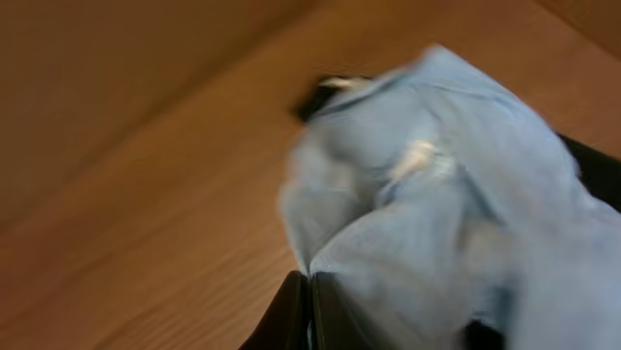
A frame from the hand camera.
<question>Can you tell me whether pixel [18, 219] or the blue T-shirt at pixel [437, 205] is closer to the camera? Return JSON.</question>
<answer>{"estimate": "blue T-shirt at pixel [437, 205]"}</answer>
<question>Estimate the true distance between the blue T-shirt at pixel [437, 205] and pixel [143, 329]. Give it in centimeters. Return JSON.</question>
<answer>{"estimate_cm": 35.7}</answer>
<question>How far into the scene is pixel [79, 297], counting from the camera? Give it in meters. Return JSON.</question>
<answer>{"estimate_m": 0.410}</answer>
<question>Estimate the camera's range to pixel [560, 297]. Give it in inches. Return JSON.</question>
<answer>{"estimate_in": 9.7}</answer>
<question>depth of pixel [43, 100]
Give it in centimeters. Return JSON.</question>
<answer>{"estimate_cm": 37.5}</answer>
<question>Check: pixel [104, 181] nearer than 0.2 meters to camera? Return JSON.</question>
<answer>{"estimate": false}</answer>
